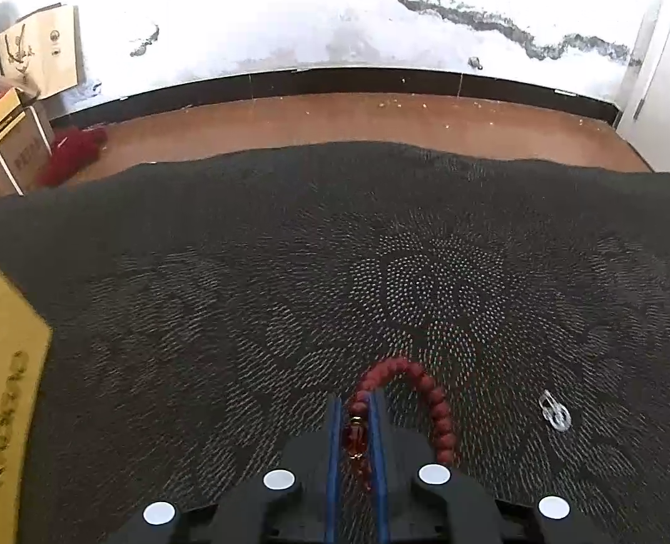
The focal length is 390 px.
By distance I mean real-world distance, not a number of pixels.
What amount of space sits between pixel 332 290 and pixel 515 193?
16.6cm

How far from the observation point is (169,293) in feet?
0.678

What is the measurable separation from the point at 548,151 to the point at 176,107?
4.521 feet

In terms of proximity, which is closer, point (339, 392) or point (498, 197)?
point (339, 392)

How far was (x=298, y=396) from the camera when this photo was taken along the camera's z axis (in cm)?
16.8

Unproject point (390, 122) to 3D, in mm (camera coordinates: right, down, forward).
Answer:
(180, -502, 1204)

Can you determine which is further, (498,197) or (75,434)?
(498,197)

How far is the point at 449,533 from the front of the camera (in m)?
0.058

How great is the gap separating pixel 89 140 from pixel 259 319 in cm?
133.1

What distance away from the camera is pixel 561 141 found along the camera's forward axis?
3.953 ft

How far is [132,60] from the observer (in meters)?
1.130

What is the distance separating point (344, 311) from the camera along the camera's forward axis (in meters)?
0.198

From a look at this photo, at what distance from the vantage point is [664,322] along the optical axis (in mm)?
190

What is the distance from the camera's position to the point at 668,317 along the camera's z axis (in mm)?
192

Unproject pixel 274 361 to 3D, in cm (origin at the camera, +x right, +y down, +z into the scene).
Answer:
(-2.9, 4.3, 18.0)

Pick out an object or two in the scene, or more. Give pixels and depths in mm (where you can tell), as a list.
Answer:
- silver trinket (555, 413): 158 mm
- red bead bracelet (433, 396)

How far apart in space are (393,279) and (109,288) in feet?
0.569

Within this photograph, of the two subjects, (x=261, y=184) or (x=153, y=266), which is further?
(x=261, y=184)
